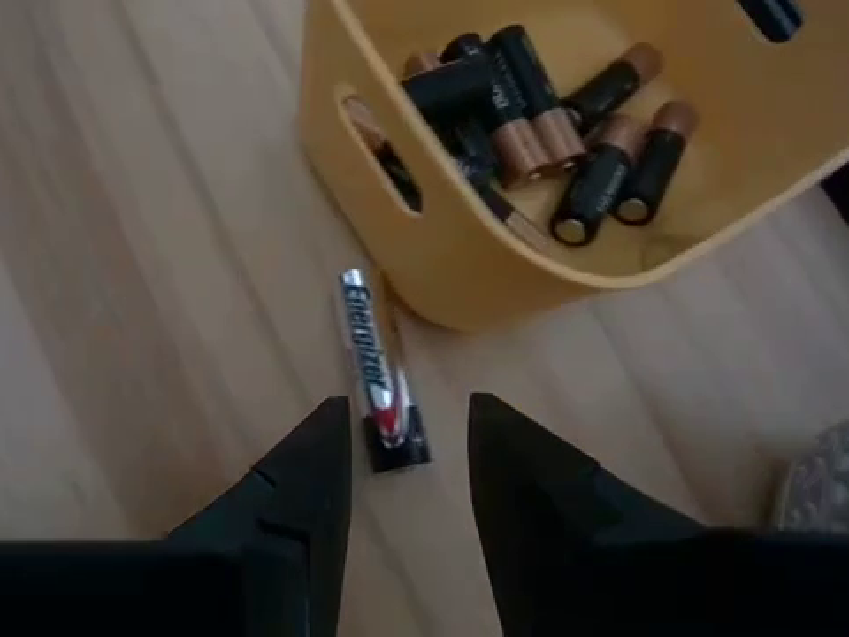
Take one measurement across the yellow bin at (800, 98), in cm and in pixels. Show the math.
Real span ~ 12.1 cm
Edge pixels: (315, 165), (841, 165)
Span in the image = 841 - 315 = 526 px
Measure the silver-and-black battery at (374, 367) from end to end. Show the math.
Real span ~ 4.9 cm
Edge pixels: (348, 271), (403, 468)
Span in the image = sqrt((403 - 348)**2 + (468 - 271)**2) = 205 px
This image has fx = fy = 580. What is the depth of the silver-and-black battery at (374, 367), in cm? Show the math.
Distance = focal length * real span / span in the image = 580 * 4.9 / 205 = 13.9 cm
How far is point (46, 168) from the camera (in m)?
0.140
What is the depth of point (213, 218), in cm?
14.8
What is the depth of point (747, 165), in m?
0.176
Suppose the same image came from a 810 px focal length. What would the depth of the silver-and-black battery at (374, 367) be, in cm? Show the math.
Distance = focal length * real span / span in the image = 810 * 4.9 / 205 = 19.4 cm
